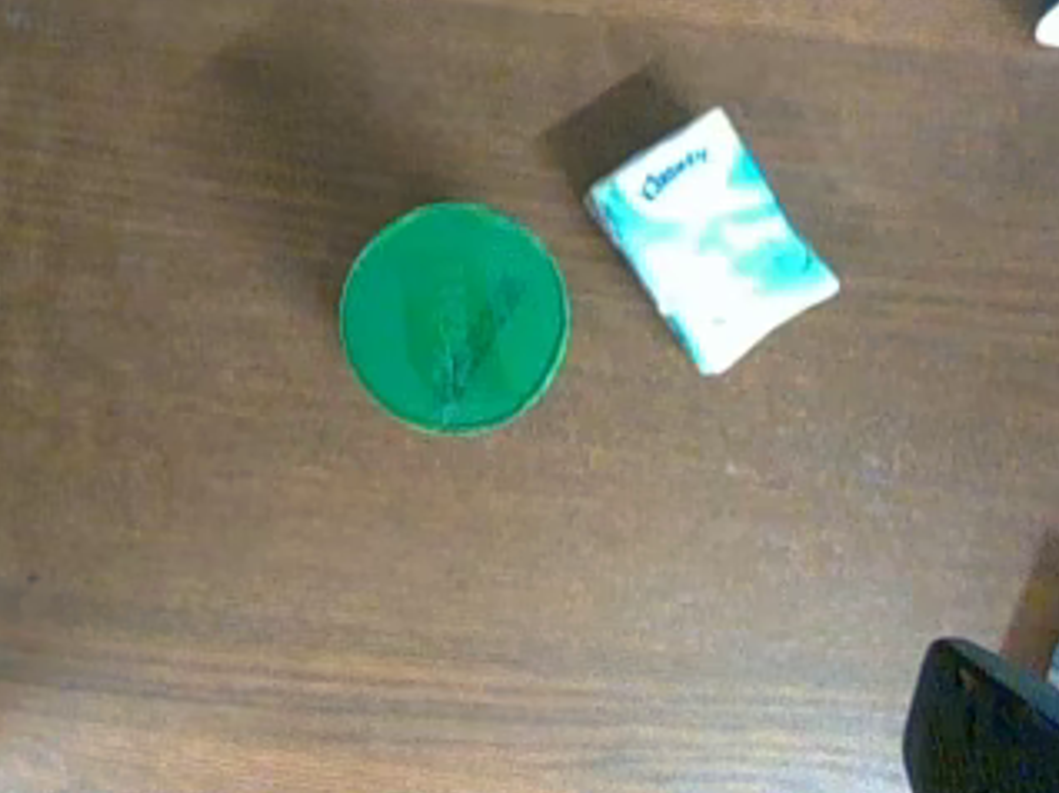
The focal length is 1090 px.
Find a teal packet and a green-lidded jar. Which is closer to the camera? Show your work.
Teal packet: pixel (687, 208), depth ≈ 36.1 cm
Green-lidded jar: pixel (457, 308), depth ≈ 31.0 cm
Compare the depths: 31.0 < 36.1
Closer: green-lidded jar
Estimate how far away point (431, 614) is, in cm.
39.1
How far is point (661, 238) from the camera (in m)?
0.362
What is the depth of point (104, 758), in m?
0.394
